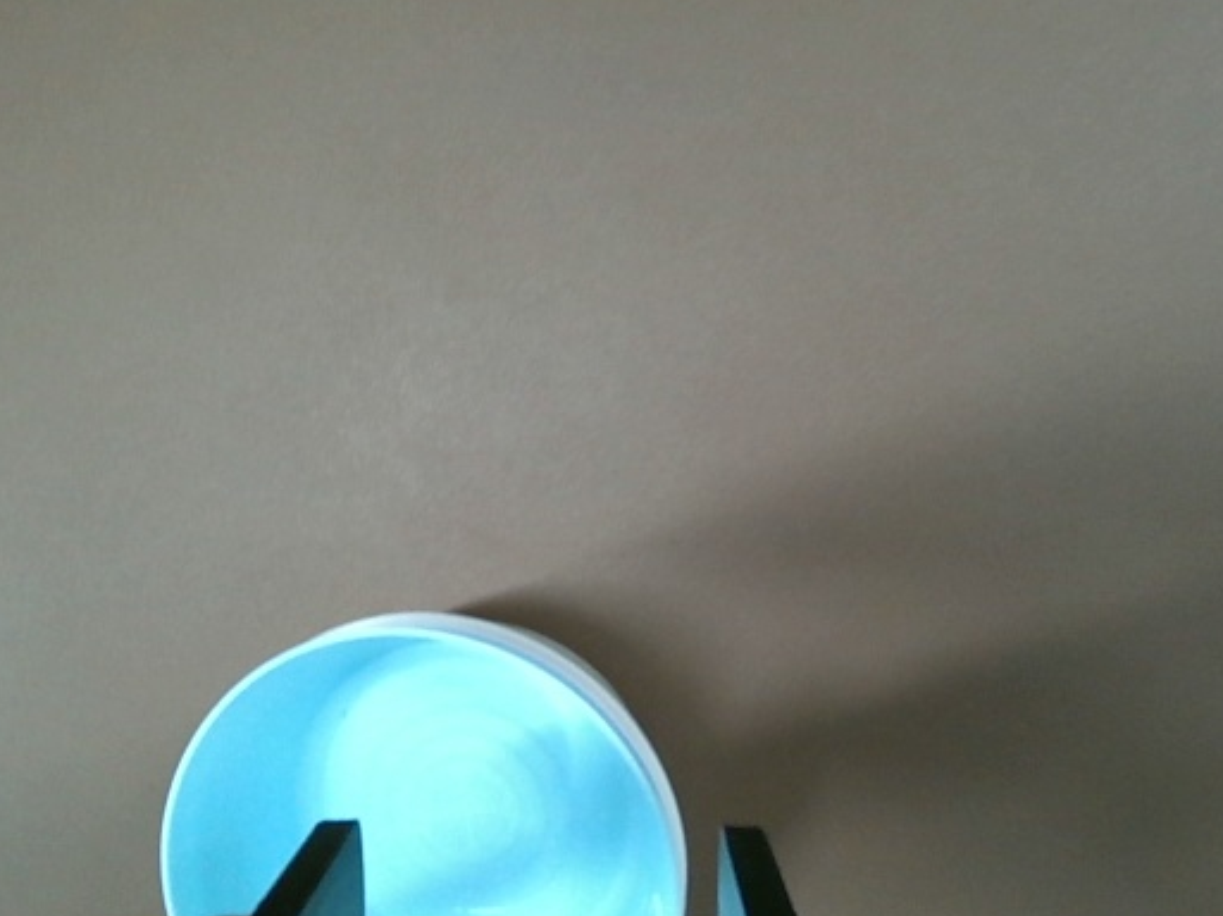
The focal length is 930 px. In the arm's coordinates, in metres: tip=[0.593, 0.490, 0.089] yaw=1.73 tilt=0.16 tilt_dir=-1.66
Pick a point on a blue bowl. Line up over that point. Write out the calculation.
Blue bowl: pixel (501, 783)
Where the gripper would land: (600, 753)
Offset right in the picture ≈ -0.026 m
Offset up in the picture ≈ -0.009 m
Picture right, in the arm's axes = (cos(yaw), sin(yaw)) = (cos(1.73), sin(1.73)) = (-0.159, 0.987)
Picture up, in the arm's axes = (-sin(yaw), cos(yaw)) = (-0.987, -0.159)
Move = offset right · picture right + offset up · picture up = -0.026 · (-0.159, 0.987) + (-0.009) · (-0.987, -0.159) = (0.013, -0.024) m
Goal = tip + move = (0.593, 0.490) + (0.013, -0.024) = (0.606, 0.466) m
Length of the move = √(0.013² + (-0.024)²) = 0.027 m
Lined up before the move (within 0.02 m)? 0.027 ≥ 0.02, so no
